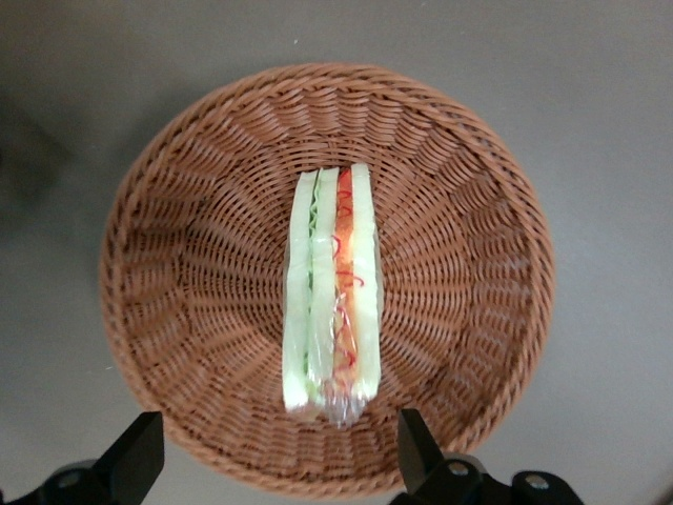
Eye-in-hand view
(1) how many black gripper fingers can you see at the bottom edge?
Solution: two of them
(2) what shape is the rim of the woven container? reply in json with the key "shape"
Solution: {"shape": "round"}
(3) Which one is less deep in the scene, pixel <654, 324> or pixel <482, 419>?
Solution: Pixel <482, 419> is nearer the lens.
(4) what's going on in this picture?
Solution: a robot gripper is over a brown wicker basket on a grey surface, with a plastic-wrapped sandwich lying inside it.
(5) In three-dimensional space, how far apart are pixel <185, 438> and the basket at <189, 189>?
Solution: Estimated: 0.169 meters.
